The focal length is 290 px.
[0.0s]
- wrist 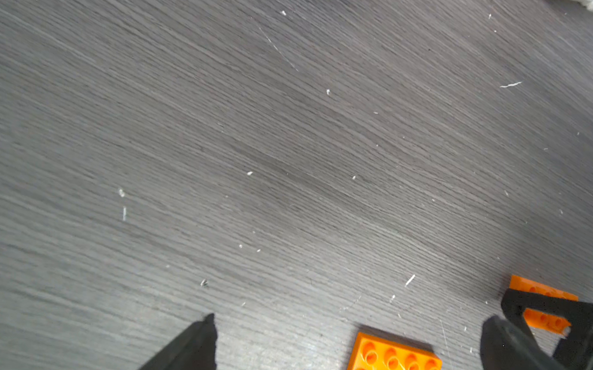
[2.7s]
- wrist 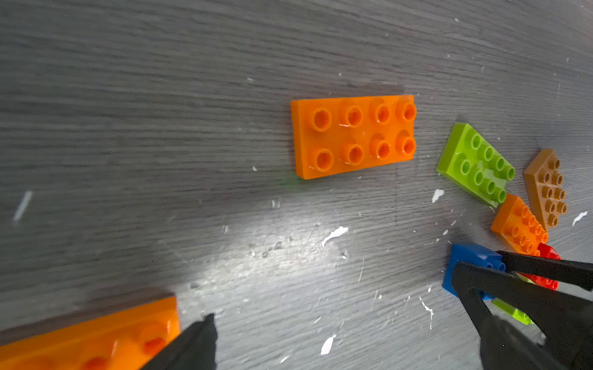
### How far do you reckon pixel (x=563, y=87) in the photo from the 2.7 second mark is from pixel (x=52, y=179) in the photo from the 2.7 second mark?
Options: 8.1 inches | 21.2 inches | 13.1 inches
13.1 inches

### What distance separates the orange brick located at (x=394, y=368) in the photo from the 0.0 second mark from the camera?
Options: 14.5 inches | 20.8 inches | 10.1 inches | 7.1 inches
7.1 inches

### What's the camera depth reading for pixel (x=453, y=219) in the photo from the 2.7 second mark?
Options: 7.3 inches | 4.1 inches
7.3 inches

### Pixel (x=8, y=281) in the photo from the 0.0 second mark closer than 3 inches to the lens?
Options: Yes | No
No

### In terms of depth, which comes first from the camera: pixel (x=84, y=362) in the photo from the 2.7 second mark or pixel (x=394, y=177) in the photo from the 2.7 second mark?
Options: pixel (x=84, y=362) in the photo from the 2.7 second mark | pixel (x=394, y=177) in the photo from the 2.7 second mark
pixel (x=84, y=362) in the photo from the 2.7 second mark

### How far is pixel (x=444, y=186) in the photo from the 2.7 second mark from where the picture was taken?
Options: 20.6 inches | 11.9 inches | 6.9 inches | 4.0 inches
6.9 inches

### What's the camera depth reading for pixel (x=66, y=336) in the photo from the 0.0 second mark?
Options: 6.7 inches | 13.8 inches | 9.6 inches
6.7 inches

